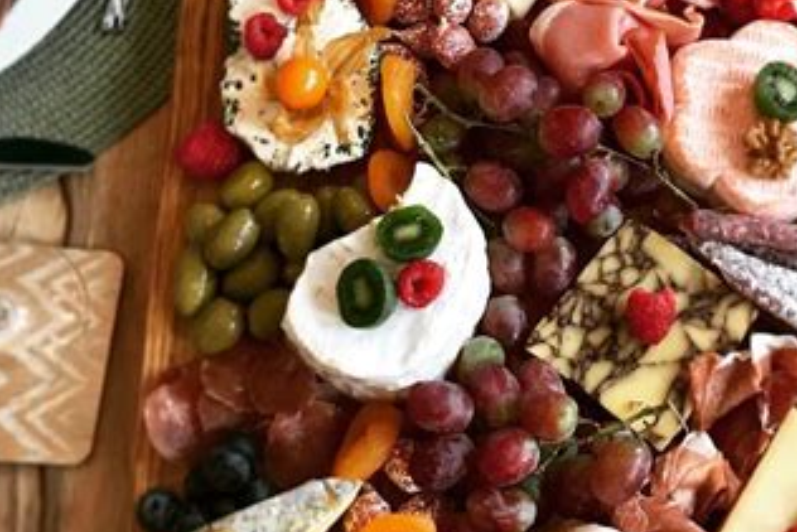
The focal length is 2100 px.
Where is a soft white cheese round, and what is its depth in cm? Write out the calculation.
Position in the image: (404, 326)
Endpoints: (321, 374), (475, 220)
Span in the image = sqrt((475 - 321)^2 + (374 - 220)^2) = 218 px
Real span: about 9.0 cm
Distance from the camera = focal length * real span / span in the image = 2100 * 9.0 / 218 = 86.7 cm
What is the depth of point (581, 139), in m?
0.899
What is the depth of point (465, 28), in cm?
94.8
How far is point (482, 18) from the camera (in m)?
0.948
